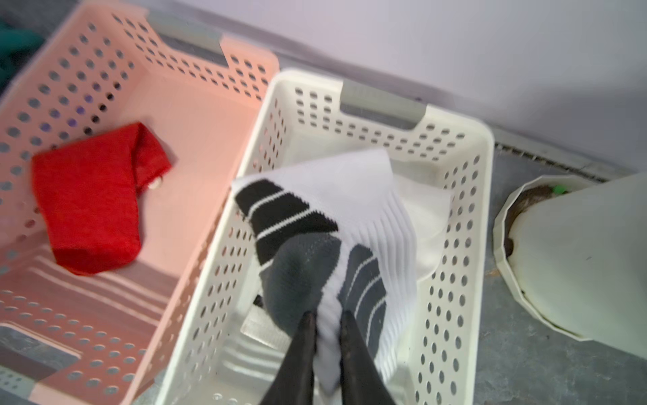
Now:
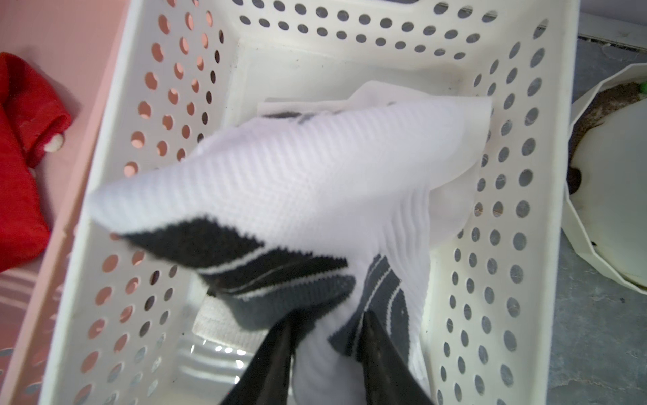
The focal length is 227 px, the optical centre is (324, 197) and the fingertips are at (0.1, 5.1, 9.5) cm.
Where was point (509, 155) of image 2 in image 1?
[461, 227]
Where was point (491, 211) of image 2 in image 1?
[451, 261]
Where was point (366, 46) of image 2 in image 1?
[377, 146]
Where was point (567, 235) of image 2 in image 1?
[508, 285]
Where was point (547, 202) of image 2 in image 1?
[476, 258]
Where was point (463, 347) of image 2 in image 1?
[433, 354]
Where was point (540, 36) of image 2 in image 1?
[476, 164]
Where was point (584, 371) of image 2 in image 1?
[523, 390]
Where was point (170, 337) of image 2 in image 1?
[222, 334]
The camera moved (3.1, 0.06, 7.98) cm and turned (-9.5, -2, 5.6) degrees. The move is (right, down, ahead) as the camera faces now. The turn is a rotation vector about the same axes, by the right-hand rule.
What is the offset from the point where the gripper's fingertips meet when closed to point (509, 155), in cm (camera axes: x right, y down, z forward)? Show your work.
Match in image 1: (461, 227)
Lens distortion: small
Without the rotation = (461, 227) rotated by (9.5, 2, -5.6) degrees = (472, 175)
Parallax in x = 472 - 509 = -37 px
Pixels from centre = 472 - 324 = 148 px
Depth = (focal length * move right - pixels from centre * move ahead) / parallax = (227 * 3.1 - 148 * 7.98) / (-37) = (703.7 - 1181.04) / (-37) = -477.34 / (-37) = 12.9 cm
Right of the camera ≈ 10.5 cm
Down from the camera ≈ -2.2 cm
From the fingertips = (right, down, depth) - fingertips = (10.5, -2.2, 12.9) - (0.1, 5.1, 9.5) = (10.4, -7.3, 3.4) cm
If I closed now, would that point be between the fingertips? no
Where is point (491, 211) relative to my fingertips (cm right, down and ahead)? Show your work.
Match in image 1: (451, 261)
Lens distortion: small
Without the rotation = (451, 261) rotated by (9.5, 2, -5.6) degrees = (462, 210)
Parallax in x = 462 - 491 = -29 px
Pixels from centre = 462 - 324 = 138 px
Depth = (focal length * move right - pixels from centre * move ahead) / parallax = (227 * 3.1 - 138 * 7.98) / (-29) = (703.7 - 1101.24) / (-29) = -397.54 / (-29) = 13.7 cm
Right of the camera = (x - centre x) * depth / focal length = (491 - 324) * 13.7 / 227 = 10.1 cm
Down from the camera = (y - centre y) * depth / focal length = (211 - 197) * 13.7 / 227 = 0.8 cm
From the fingertips = (right, down, depth) - fingertips = (10.1, 0.8, 13.7) - (0.1, 5.1, 9.5) = (10.0, -4.3, 4.2) cm
If I closed now, would that point be between the fingertips? no
